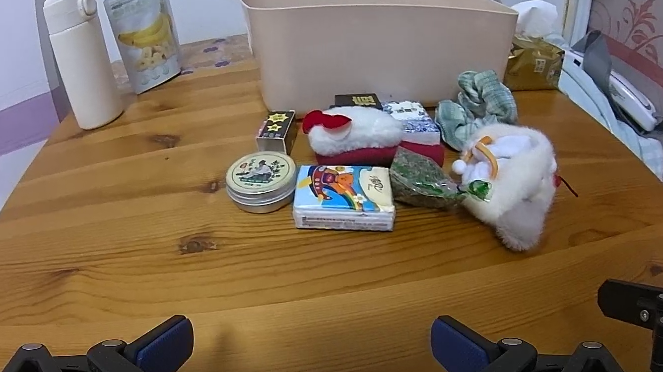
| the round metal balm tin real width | 5.0 cm |
